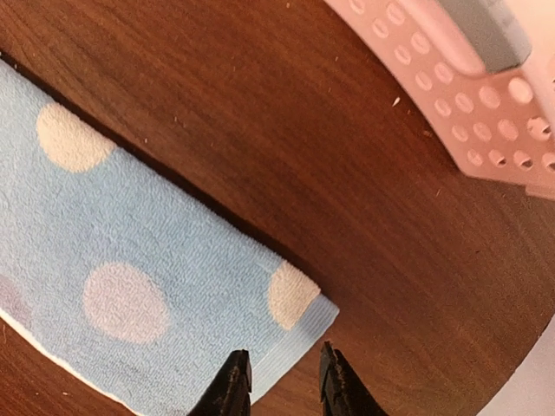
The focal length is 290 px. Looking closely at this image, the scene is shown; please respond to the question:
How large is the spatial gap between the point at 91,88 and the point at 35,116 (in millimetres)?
34

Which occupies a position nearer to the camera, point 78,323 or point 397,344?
point 78,323

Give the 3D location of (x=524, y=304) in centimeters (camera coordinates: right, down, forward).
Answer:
(18.6, 7.5, 16.3)

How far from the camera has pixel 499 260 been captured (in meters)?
0.15

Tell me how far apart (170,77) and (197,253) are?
0.266ft

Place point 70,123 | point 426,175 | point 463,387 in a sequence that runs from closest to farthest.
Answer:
point 70,123
point 426,175
point 463,387

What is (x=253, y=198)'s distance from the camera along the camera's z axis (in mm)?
131

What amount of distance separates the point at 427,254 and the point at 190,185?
12.6 cm

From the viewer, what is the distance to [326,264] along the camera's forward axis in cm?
13.8

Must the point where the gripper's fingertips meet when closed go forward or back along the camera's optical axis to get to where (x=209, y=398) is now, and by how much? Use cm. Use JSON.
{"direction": "back", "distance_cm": 2.9}

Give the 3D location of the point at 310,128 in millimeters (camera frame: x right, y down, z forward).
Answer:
(13, -35, 129)

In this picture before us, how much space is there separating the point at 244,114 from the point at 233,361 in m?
0.10

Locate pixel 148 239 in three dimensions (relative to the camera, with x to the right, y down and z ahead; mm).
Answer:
(-60, 15, 124)

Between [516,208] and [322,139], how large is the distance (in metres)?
0.14

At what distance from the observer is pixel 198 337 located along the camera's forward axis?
0.13 metres

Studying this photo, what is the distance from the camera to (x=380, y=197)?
0.450ft

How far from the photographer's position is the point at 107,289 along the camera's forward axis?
0.12 m

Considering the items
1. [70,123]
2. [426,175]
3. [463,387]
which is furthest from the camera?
[463,387]

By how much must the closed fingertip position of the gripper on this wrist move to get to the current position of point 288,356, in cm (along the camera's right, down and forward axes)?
(0.2, 2.1, 4.2)

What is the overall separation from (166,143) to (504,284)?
0.22m

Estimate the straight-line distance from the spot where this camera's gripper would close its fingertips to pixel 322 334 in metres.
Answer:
0.05

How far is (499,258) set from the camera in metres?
0.15

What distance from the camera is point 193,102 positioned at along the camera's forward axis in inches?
4.81

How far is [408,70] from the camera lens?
0.11 metres

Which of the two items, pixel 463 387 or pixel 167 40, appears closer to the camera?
pixel 167 40

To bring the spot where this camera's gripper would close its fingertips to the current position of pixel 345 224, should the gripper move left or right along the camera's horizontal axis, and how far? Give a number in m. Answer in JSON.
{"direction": "right", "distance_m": 0.028}
